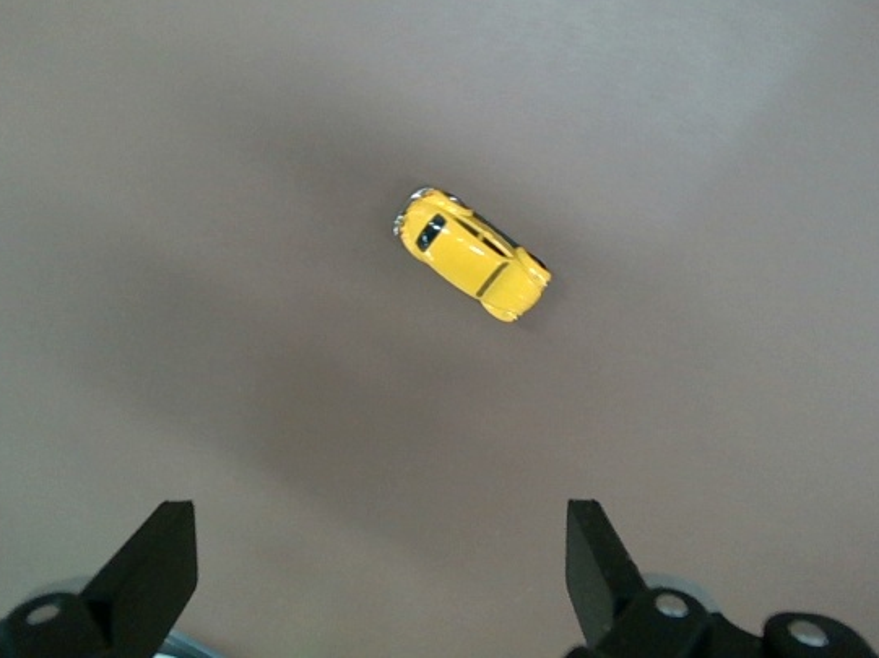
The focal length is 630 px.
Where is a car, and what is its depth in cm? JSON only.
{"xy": [468, 255], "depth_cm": 39.6}
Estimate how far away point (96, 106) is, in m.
0.431
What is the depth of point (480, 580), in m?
0.518
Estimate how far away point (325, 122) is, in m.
0.416
